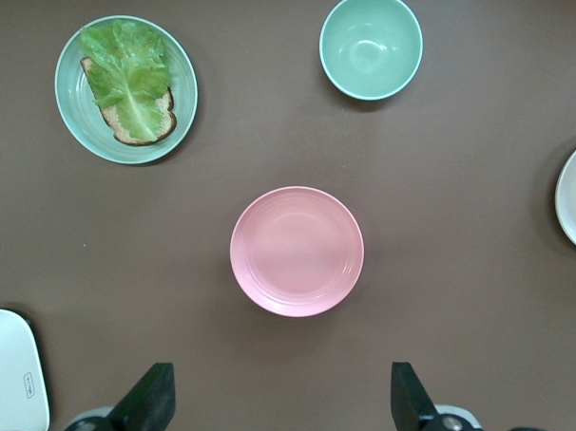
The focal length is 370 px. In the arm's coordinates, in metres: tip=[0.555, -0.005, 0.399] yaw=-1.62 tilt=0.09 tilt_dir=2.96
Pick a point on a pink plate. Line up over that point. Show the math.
Pink plate: at (297, 244)
Going straight down, the gripper lands at: (303, 226)
Error right in the picture: about -0.010 m
Error up in the picture: about -0.028 m
Picture right, in the arm's axes = (cos(yaw), sin(yaw)) = (cos(-1.62), sin(-1.62)) = (-0.049, -0.999)
Picture up, in the arm's axes = (-sin(yaw), cos(yaw)) = (0.999, -0.049)
Move = error right * picture right + error up * picture up = -0.010 * (-0.049, -0.999) + (-0.028) * (0.999, -0.049) = (-0.027, 0.011) m
Goal = tip + move = (0.555, -0.005) + (-0.027, 0.011) = (0.528, 0.006) m
Length of the move = sqrt((-0.027)^2 + 0.011^2) = 0.029 m
Lined up before the move (within 0.02 m)? 0.029 >= 0.02, so no
